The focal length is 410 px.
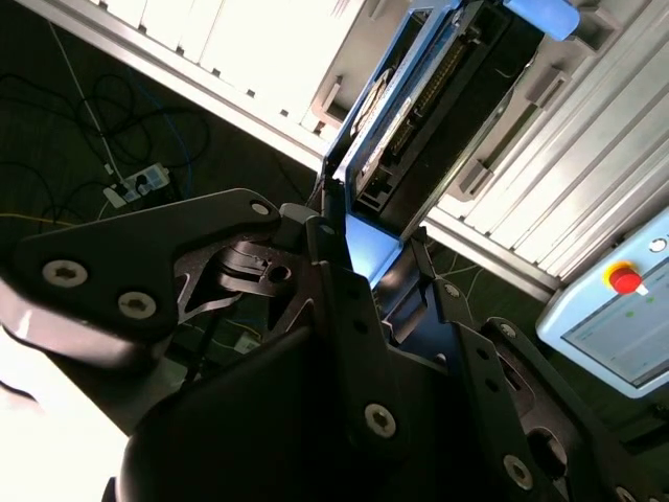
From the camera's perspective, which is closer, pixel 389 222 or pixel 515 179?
pixel 389 222

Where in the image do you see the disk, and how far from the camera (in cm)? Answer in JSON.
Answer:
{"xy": [423, 126], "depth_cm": 12.8}

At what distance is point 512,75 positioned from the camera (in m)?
0.119

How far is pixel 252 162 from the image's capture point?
1319mm

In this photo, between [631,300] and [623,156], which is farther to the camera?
[631,300]

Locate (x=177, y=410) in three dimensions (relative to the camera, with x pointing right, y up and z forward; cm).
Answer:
(-2.3, -2.4, 6.0)

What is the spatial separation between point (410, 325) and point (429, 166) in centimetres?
5.0

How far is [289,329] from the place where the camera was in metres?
0.097

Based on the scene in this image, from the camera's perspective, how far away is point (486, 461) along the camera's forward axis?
0.069 m

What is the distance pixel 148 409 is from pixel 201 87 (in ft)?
1.400

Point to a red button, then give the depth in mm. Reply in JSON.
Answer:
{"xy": [626, 280], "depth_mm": 462}

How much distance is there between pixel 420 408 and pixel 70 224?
1.660 meters

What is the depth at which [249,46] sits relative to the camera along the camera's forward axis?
40.8cm

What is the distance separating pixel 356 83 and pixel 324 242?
0.347 m

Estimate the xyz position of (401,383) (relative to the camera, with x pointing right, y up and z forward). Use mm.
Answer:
(14, -27, 84)

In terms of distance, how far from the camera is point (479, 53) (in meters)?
0.118

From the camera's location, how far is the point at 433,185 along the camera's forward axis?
0.439 feet

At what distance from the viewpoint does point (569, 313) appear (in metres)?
0.509

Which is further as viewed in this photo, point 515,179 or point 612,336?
point 612,336
